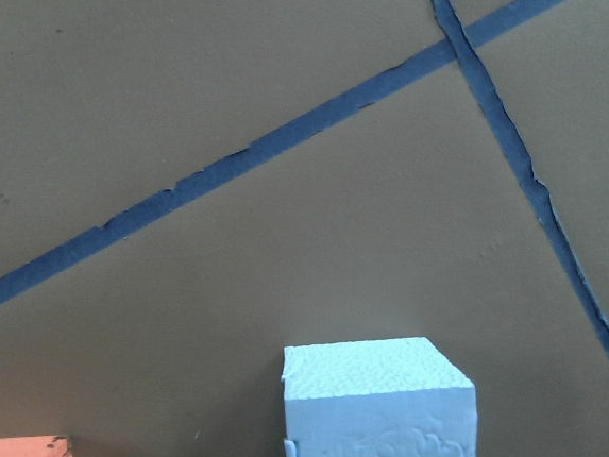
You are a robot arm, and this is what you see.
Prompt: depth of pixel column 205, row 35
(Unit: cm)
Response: 20.2cm

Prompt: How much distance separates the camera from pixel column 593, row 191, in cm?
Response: 20.9cm

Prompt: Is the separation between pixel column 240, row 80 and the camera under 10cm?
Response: no

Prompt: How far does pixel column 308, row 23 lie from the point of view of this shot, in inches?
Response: 8.0in

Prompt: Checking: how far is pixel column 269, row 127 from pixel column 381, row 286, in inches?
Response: 3.2in

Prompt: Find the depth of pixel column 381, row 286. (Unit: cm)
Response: 20.8cm

